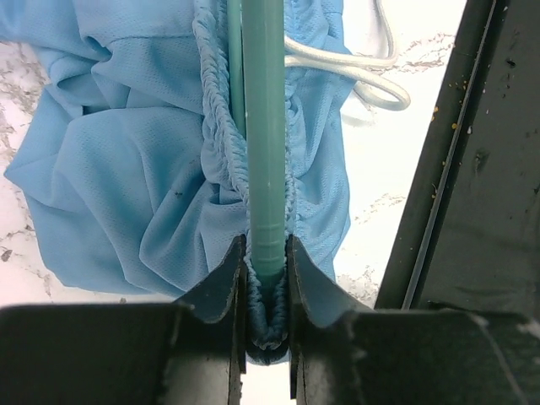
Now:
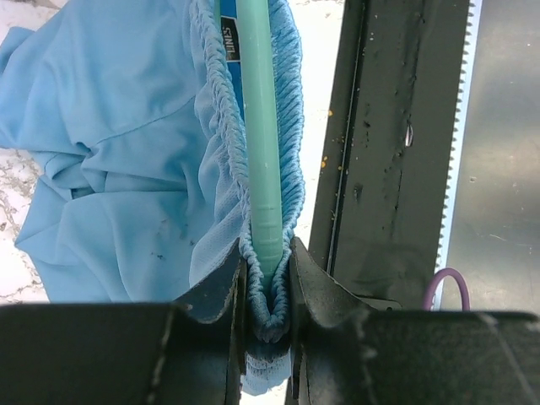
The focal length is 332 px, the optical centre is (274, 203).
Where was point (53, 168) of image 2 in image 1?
[60, 71]
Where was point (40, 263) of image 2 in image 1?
[33, 203]
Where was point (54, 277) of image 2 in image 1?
[49, 222]
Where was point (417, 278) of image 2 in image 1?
out of view
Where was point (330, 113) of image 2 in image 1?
[454, 43]
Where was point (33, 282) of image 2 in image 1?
[27, 227]
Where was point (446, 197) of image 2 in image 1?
out of view
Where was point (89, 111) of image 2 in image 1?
out of view
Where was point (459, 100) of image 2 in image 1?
out of view
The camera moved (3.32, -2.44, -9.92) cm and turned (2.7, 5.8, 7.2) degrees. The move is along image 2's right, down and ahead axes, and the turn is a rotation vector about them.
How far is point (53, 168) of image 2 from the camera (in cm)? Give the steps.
Same point in image 1: (60, 71)
Lens distortion: small
Corrected for the turn = (60, 71) rotated by (-2.7, -5.8, -7.2) degrees = (-2, 111)
Parallax in y = 111 − 168 = -57 px
Pixels from centre = 111 − 203 = -92 px
Depth = (focal length × move down − pixels from centre × move ahead) / parallax = (332 × (-2.44) − (-92) × (-9.92)) / (-57) = (-810.08 − 912.64) / (-57) = -1722.72 / (-57) = 30.2 cm
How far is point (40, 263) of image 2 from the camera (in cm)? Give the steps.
Same point in image 1: (33, 203)
Lens distortion: small
Corrected for the turn = (33, 203) rotated by (-2.7, -5.8, -7.2) degrees = (-20, 254)
Parallax in x = -20 − 40 = -60 px
Pixels from centre = -20 − 274 = -294 px
Depth = (focal length × move right − pixels from centre × move ahead) / parallax = (332 × 3.32 − (-294) × (-9.92)) / (-60) = (1102.24 − 2916.48) / (-60) = -1814.24 / (-60) = 30.2 cm
